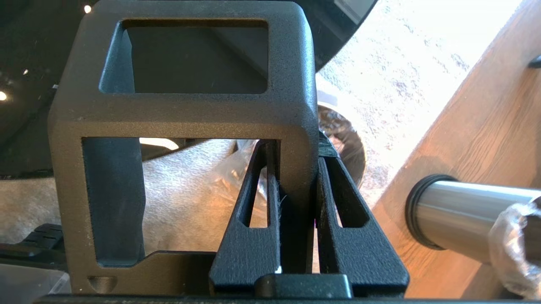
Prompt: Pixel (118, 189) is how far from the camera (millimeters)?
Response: The camera depth at pixel (118, 189) is 122 millimeters.

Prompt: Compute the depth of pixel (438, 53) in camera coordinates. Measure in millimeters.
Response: The distance between the lens and pixel (438, 53) is 824 millimeters.

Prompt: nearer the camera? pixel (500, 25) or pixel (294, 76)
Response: Comparing pixel (500, 25) with pixel (294, 76), the nearer to the camera is pixel (294, 76).

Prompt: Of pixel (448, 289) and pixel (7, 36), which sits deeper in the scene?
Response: In this photo, of pixel (448, 289) and pixel (7, 36), the more distant one is pixel (448, 289).

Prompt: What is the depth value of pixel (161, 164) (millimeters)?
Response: From the lens, pixel (161, 164) is about 665 millimeters away.

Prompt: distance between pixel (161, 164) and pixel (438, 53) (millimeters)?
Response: Pixel (438, 53) lies at a distance from pixel (161, 164) of about 869 millimeters.

